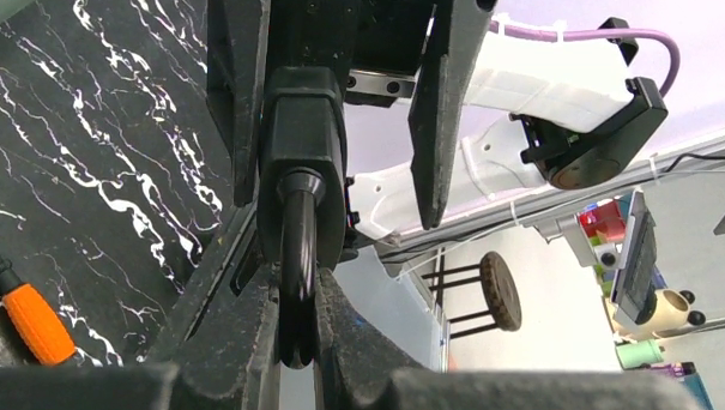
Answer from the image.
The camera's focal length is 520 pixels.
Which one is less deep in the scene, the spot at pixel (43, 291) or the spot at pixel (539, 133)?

The spot at pixel (43, 291)

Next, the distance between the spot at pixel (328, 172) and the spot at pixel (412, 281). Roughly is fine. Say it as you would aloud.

Nine hundred fifty millimetres

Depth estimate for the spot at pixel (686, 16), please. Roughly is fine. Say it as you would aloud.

Seven hundred thirteen millimetres

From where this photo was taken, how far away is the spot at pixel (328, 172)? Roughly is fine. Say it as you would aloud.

One hundred forty millimetres

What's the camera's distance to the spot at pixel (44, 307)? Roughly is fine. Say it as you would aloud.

Three hundred fifty millimetres

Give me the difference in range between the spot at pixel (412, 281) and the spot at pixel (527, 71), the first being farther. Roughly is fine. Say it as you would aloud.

Six hundred eighty-seven millimetres

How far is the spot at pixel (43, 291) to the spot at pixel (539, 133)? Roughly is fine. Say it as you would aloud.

Four hundred forty-one millimetres

